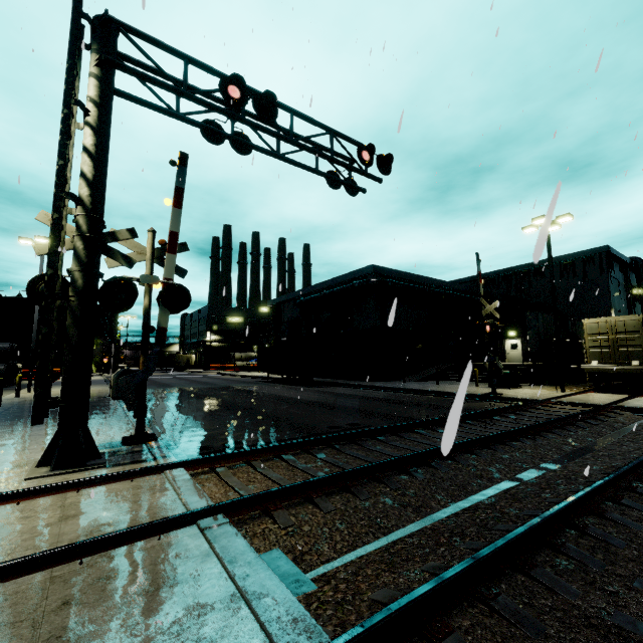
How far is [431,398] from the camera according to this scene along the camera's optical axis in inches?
699

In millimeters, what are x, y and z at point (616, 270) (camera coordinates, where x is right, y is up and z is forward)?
(40385, 6949, 44031)

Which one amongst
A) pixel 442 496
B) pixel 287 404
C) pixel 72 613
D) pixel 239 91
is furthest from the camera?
pixel 287 404

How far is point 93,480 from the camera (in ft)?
15.8

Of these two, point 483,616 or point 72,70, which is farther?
point 72,70

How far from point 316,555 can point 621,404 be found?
1548 centimetres

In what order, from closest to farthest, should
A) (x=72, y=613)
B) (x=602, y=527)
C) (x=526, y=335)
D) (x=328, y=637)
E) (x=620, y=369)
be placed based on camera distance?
(x=328, y=637), (x=72, y=613), (x=602, y=527), (x=620, y=369), (x=526, y=335)

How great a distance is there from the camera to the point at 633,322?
55.9 feet

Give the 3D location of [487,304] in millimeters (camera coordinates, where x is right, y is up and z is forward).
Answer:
(8881, 885, 17172)

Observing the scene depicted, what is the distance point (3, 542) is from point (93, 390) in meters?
21.8

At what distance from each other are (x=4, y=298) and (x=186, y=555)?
6758 centimetres

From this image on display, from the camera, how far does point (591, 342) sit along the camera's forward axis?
60.5 feet

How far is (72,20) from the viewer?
6.10 metres

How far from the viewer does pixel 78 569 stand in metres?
2.89

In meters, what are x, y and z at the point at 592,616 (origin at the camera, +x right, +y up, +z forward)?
(2.08, -2.26, 2.47)

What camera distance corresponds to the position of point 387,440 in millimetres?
7914

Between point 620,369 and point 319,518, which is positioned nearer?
point 319,518

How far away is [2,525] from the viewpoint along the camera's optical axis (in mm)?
3668

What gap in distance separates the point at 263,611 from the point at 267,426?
8316mm

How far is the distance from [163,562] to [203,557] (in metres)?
0.35

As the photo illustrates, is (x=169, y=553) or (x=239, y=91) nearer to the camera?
(x=169, y=553)

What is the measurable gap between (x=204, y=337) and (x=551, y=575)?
79.1 m

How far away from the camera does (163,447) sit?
271 inches
